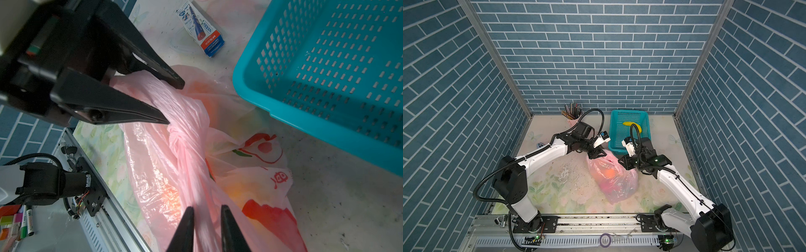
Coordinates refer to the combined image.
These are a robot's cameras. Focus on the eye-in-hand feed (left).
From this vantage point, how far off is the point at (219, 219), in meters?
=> 0.091 m
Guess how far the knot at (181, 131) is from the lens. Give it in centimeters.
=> 11.3 cm
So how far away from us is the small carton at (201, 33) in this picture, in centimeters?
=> 33.7 cm
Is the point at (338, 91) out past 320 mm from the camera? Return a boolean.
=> false
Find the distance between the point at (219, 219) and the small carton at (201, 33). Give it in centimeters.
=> 36.8 cm
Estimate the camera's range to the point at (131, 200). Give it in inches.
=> 13.6 in
